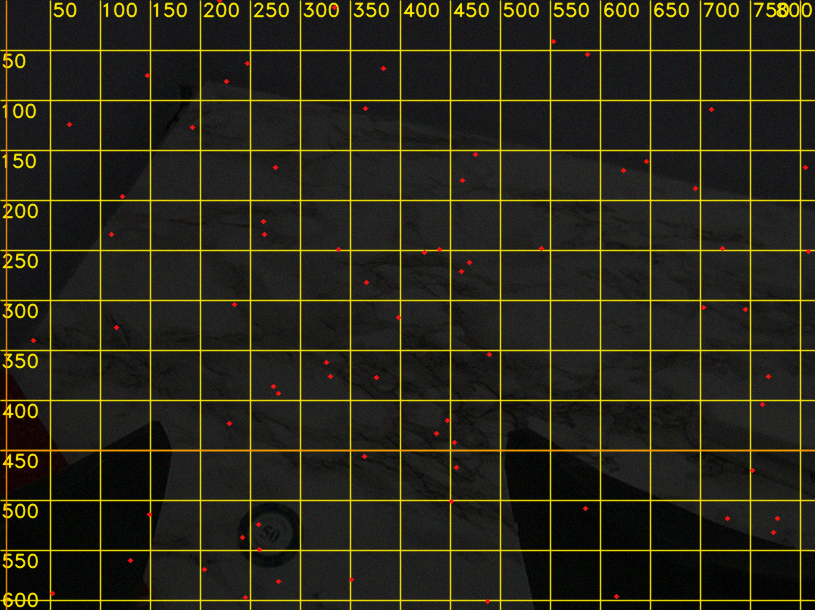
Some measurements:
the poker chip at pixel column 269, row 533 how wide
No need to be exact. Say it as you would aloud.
Four centimetres.
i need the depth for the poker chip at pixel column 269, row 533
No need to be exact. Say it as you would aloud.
Thirty-six centimetres.
